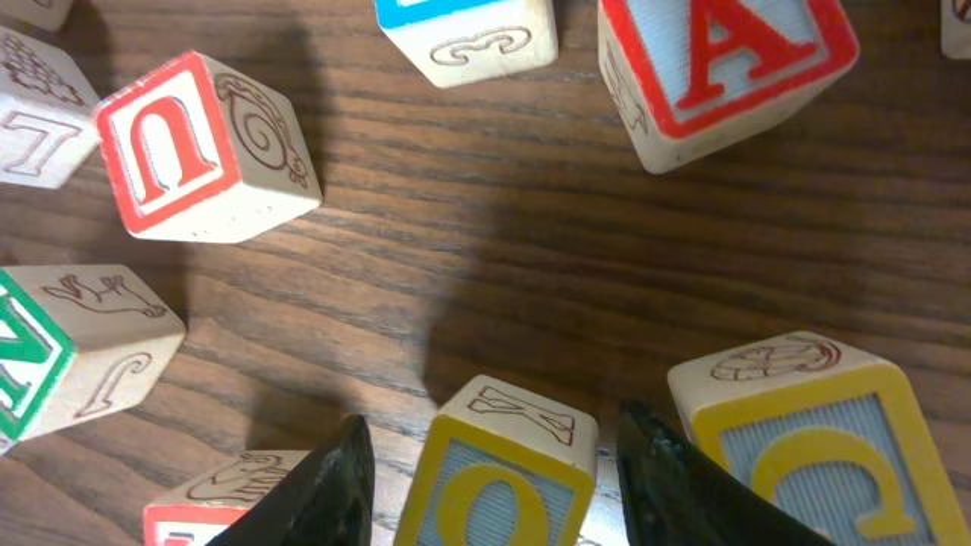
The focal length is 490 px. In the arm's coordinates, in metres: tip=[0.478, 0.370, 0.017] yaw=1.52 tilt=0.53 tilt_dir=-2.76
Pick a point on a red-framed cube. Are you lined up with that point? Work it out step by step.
Red-framed cube: pixel (204, 146)
Going straight down, the gripper lands at: (479, 451)
Offset right in the picture: about -0.053 m
Offset up in the picture: about 0.059 m
Picture right, in the arm's axes = (cos(yaw), sin(yaw)) = (cos(1.52), sin(1.52)) = (0.051, 0.999)
Picture up, in the arm's axes = (-sin(yaw), cos(yaw)) = (-0.999, 0.051)
Move = offset right * picture right + offset up * picture up = -0.053 * (0.051, 0.999) + 0.059 * (-0.999, 0.051) = (-0.062, -0.050) m
Goal = tip + move = (0.478, 0.370) + (-0.062, -0.050) = (0.416, 0.320) m
Length of the move = sqrt((-0.062)^2 + (-0.050)^2) = 0.080 m
Lined up (within 0.02 m)? 0.080 >= 0.02, so no
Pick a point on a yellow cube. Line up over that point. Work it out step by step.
Yellow cube: pixel (501, 492)
Going straight down, the gripper lands at: (479, 451)
Offset right in the picture: about 0.006 m
Offset up in the picture: about -0.003 m
Picture right, in the arm's axes = (cos(yaw), sin(yaw)) = (cos(1.52), sin(1.52)) = (0.051, 0.999)
Picture up, in the arm's axes = (-sin(yaw), cos(yaw)) = (-0.999, 0.051)
Move = offset right * picture right + offset up * picture up = 0.006 * (0.051, 0.999) + (-0.003) * (-0.999, 0.051) = (0.003, 0.006) m
Goal = tip + move = (0.478, 0.370) + (0.003, 0.006) = (0.481, 0.376) m
Length of the move = sqrt(0.003^2 + 0.006^2) = 0.007 m
Lined up to begin with (within 0.02 m)? 0.007 < 0.02, so yes
